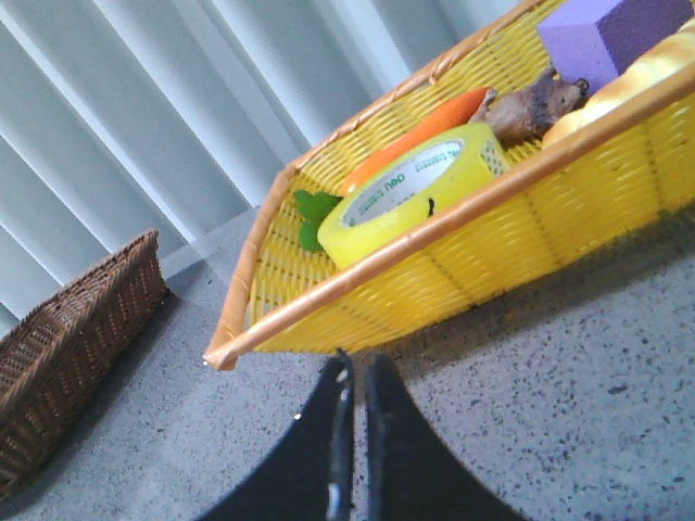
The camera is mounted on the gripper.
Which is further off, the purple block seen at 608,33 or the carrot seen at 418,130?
That would be the carrot.
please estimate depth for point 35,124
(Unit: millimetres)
Its depth is about 759 mm.
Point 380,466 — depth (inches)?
It's roughly 3 in from the lens.
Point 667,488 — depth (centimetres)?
Roughly 15 cm.
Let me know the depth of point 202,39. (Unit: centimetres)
Point 202,39 sits about 68 cm away.
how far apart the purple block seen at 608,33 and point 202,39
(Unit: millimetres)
~520 mm
